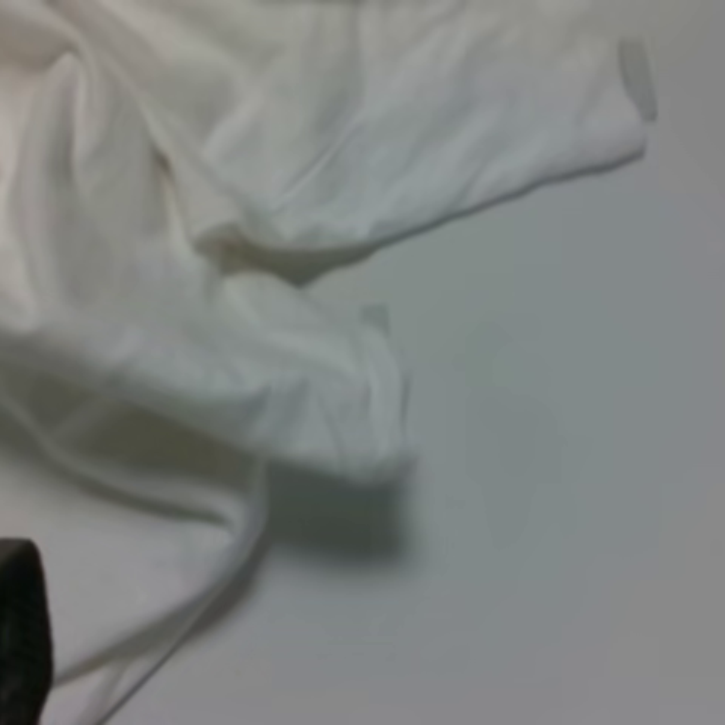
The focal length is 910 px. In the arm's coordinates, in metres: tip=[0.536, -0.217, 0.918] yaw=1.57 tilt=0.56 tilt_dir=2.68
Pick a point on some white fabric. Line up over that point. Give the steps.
White fabric: at (91, 151)
Spot straight below the gripper: (238, 527)
Gap right in the image ~ -0.044 m
Gap up in the image ~ 0.101 m
Image right, in the arm's axes = (cos(yaw), sin(yaw)) = (cos(1.57), sin(1.57)) = (0.001, 1.000)
Image up, in the arm's axes = (-sin(yaw), cos(yaw)) = (-1.000, 0.001)
Move = gap right * image right + gap up * image up = -0.044 * (0.001, 1.000) + 0.101 * (-1.000, 0.001) = (-0.101, -0.044) m
Goal = tip + move = (0.536, -0.217) + (-0.101, -0.044) = (0.435, -0.261) m
Length of the move = sqrt((-0.101)**2 + (-0.044)**2) = 0.110 m
Lined up before the move (within 0.02 m)? 0.110 >= 0.02, so no
